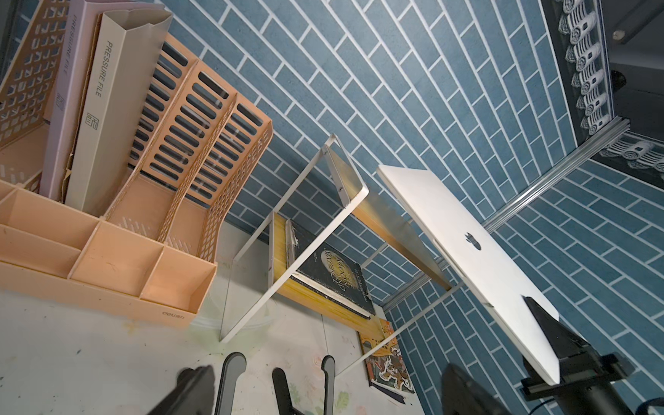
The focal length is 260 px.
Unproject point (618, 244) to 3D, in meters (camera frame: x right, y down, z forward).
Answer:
(0.752, 0.091, 0.683)

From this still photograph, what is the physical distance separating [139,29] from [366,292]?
53.3 cm

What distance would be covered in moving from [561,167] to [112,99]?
3.677 feet

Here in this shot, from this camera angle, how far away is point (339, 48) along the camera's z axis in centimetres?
54.4

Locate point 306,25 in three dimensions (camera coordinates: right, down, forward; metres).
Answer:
(-0.050, -0.327, 0.512)

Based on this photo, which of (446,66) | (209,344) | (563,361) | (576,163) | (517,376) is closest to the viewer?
(563,361)

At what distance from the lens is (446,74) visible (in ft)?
2.06

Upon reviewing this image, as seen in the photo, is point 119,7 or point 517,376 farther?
point 517,376

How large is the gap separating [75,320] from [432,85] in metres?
0.77

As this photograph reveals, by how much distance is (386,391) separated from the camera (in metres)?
0.68

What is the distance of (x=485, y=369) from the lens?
0.74m

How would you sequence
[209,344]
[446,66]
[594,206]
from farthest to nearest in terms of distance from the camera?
1. [594,206]
2. [446,66]
3. [209,344]

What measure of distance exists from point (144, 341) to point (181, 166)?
0.34 m

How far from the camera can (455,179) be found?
0.81 metres

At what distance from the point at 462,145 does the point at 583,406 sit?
620 millimetres

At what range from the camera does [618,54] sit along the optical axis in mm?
695

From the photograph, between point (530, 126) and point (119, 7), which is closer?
point (119, 7)

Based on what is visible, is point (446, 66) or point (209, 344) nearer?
point (209, 344)

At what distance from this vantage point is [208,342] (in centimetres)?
41.8

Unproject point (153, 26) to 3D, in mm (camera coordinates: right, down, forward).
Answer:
(-220, -208, 323)

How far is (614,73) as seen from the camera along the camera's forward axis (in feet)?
2.38

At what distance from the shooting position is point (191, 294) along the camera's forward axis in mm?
431

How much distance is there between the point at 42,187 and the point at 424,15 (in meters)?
0.68
